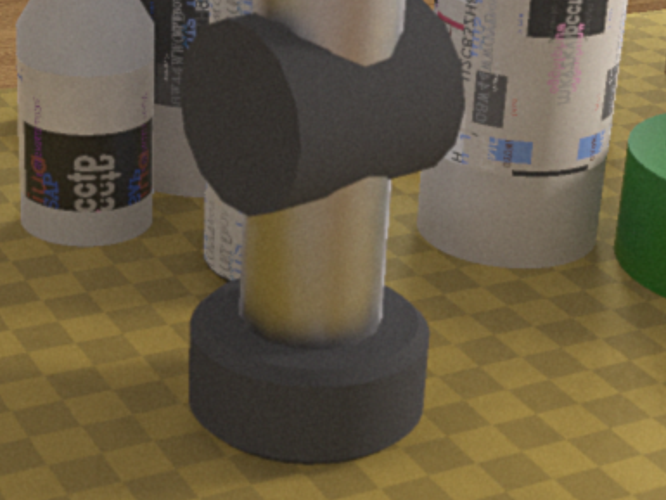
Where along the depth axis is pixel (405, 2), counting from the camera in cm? 52.4 cm
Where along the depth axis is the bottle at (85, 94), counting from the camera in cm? 65.1 cm
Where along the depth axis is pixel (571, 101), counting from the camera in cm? 65.4 cm
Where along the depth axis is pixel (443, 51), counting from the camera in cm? 51.9 cm
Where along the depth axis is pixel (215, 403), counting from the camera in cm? 54.3 cm
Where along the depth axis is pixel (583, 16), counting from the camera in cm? 63.9 cm
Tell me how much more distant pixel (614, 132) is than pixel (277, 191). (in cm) 32.5 cm
